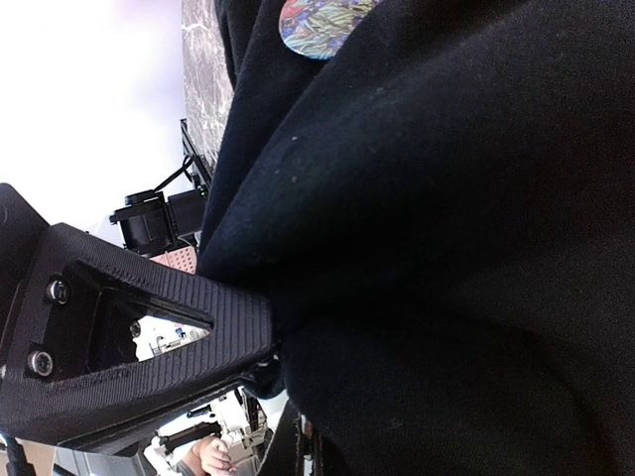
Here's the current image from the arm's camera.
Q: Find the distance between the shirt at (447, 248) and the point at (213, 93). Measure in cm.
A: 36.9 cm
Q: how far is it the point at (87, 337) to the point at (328, 461)
Measure in cm.
A: 7.8 cm
Q: what is distance of the shirt at (447, 248) to the camera
Measure in cm.
A: 7.0 cm
Q: If you stretched a string from the point at (288, 244) straight to the point at (255, 362), how long would it be? Measure in cm.
A: 3.1 cm
Q: ok so the point at (226, 156) and the point at (328, 461), which one is further away from the camera in this shot
A: the point at (226, 156)
Q: does the point at (213, 93) sit closer to the lens than the point at (255, 362) does
Return a boolean.
A: false
Q: please estimate depth for the point at (288, 244)
Measure in cm.
A: 7.5 cm
Q: Please verify whether the lens is less than 20 cm from the point at (87, 337). Return a boolean.
A: true
